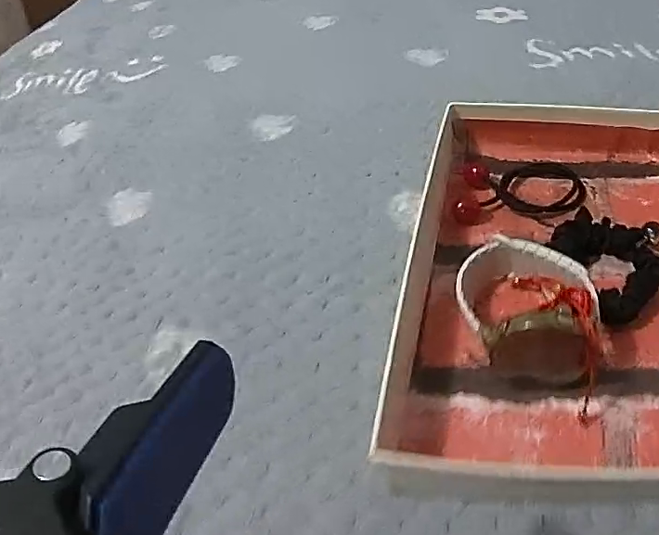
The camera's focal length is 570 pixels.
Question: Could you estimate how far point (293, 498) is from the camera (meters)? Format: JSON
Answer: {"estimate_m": 0.224}

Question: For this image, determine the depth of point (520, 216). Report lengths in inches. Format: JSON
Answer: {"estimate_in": 12.3}

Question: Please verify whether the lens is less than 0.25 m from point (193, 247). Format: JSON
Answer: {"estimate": false}

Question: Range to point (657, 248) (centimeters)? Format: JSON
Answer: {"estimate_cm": 27.2}

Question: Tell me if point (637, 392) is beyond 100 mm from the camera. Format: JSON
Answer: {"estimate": true}

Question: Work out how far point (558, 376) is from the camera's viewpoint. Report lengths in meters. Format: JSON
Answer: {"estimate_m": 0.227}

